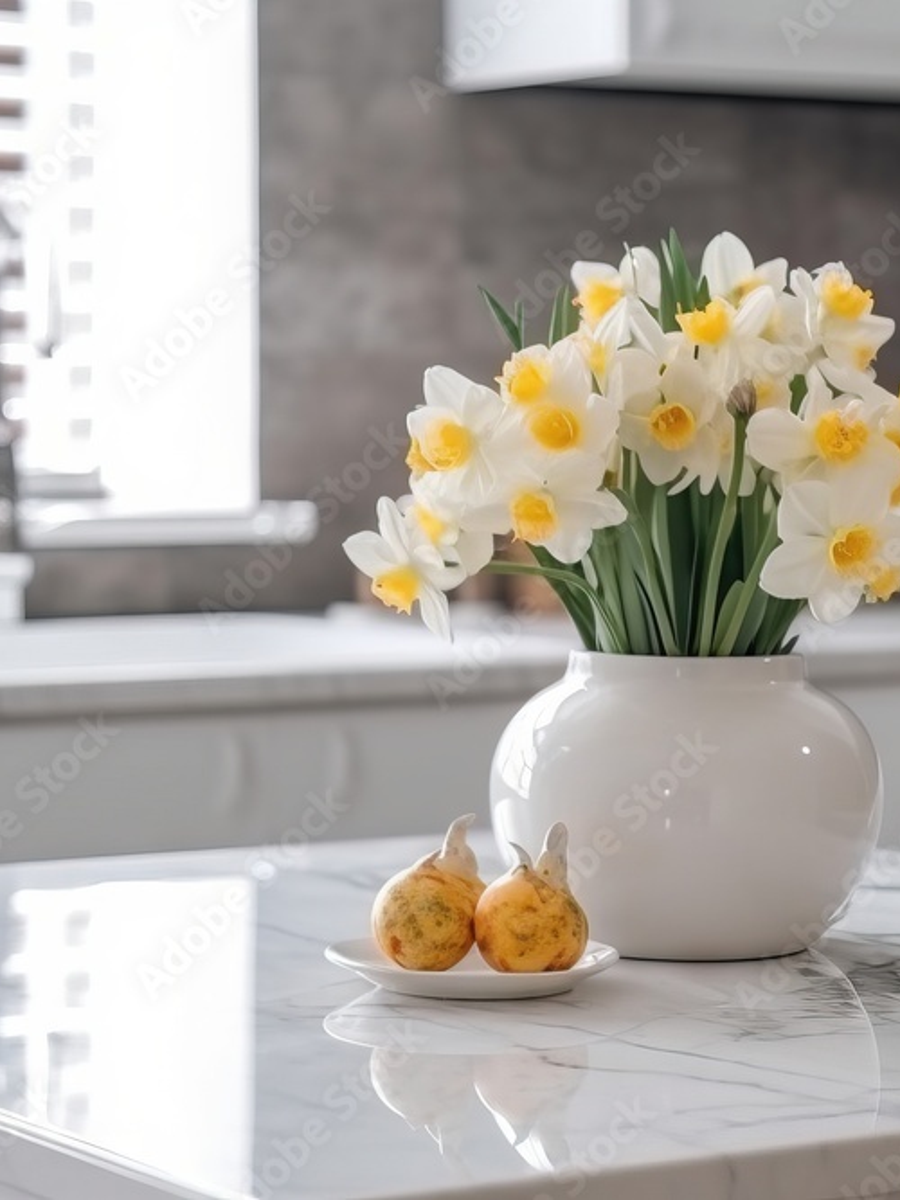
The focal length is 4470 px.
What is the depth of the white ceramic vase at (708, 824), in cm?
221.5
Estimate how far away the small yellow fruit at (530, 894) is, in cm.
213.1
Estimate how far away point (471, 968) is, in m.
2.128
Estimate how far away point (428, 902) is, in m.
2.139
